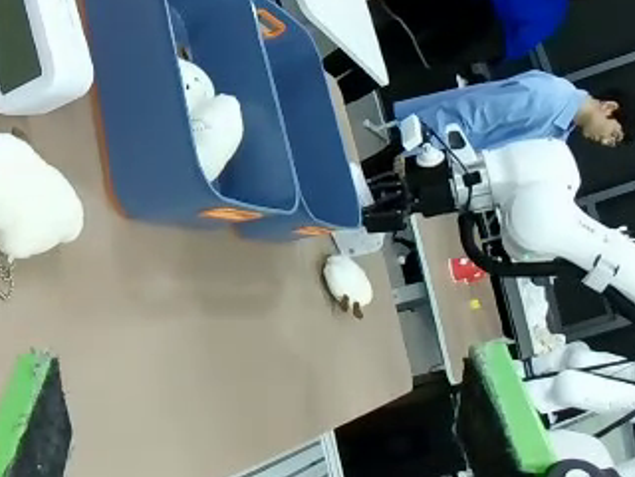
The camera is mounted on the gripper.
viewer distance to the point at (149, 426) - 22.0 in
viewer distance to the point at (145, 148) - 22.4 in
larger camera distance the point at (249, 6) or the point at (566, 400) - The point at (566, 400)
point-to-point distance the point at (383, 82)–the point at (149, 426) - 54.3 in
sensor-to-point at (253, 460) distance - 27.3 in
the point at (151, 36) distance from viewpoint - 22.4 in
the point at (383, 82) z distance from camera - 70.4 in
